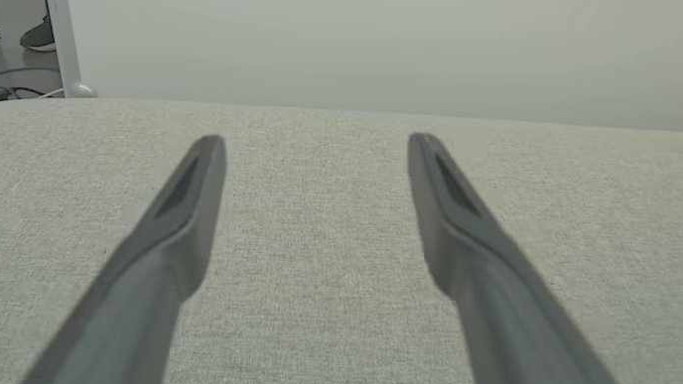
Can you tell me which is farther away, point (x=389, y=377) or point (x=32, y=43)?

point (x=32, y=43)

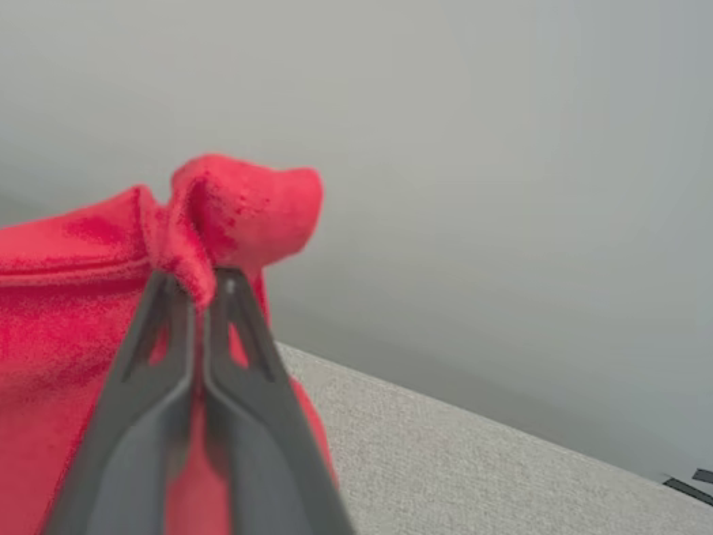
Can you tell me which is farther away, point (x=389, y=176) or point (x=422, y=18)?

point (x=389, y=176)

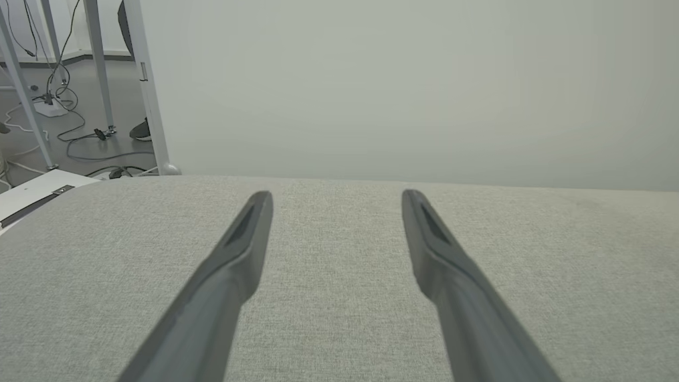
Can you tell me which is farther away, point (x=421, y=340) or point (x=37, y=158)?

point (x=37, y=158)

